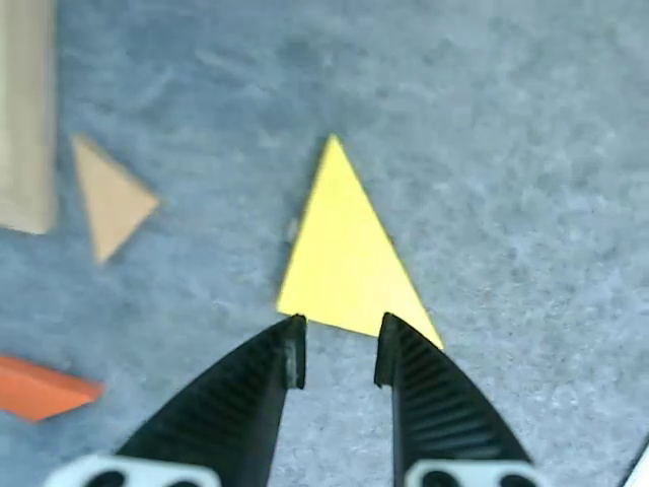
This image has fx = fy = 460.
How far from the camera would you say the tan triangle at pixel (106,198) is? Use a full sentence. The tan triangle at pixel (106,198) sits 16.1 centimeters from the camera.
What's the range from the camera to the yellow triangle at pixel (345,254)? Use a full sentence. The distance between the lens and the yellow triangle at pixel (345,254) is 16.7 centimeters.
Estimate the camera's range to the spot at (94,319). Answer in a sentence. The distance from the camera to the spot at (94,319) comes out to 19.2 centimeters.
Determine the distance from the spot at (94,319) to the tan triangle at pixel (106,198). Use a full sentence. Measured in 3D, the distance from the spot at (94,319) to the tan triangle at pixel (106,198) is 6.0 centimeters.
